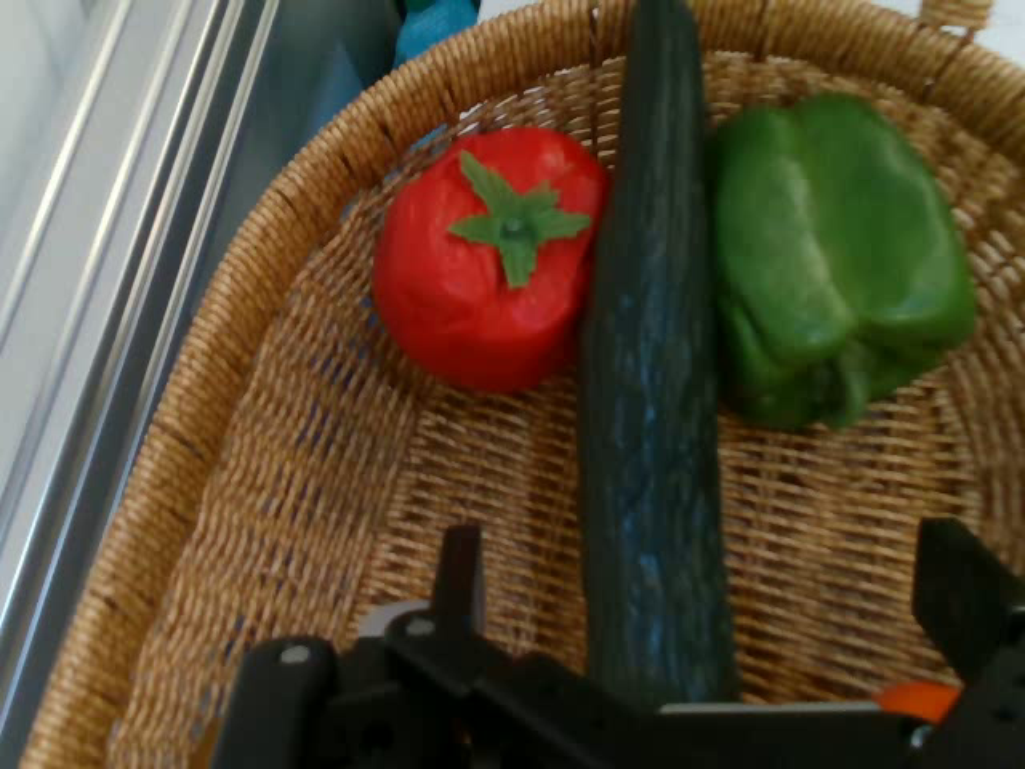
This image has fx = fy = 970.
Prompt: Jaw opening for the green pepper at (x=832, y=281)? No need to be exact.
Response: 6cm

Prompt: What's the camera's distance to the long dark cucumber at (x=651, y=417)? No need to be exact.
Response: 23cm

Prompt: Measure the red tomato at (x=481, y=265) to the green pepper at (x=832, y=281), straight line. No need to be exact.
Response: 9cm

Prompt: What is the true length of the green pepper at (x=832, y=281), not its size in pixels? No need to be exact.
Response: 9cm

